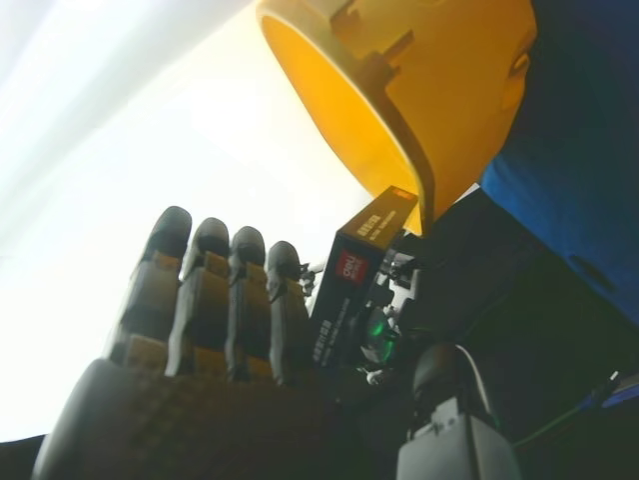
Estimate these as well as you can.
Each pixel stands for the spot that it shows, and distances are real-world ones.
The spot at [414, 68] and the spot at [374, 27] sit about 2.8 centimeters from each other.
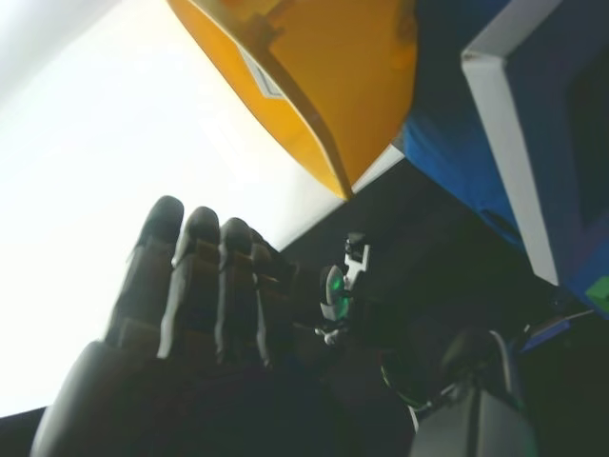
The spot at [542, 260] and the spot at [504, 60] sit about 13.5 centimeters from each other.
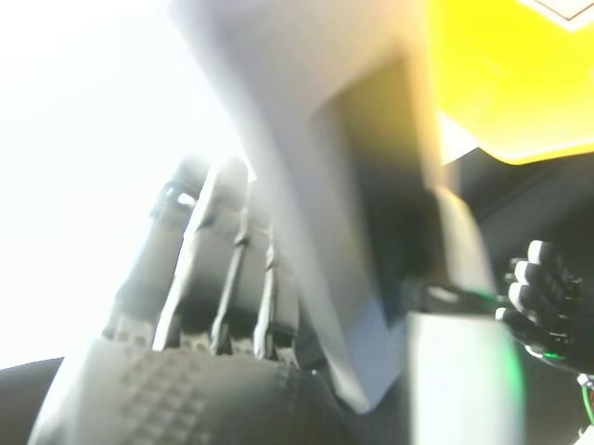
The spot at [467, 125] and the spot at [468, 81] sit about 4.0 centimeters from each other.
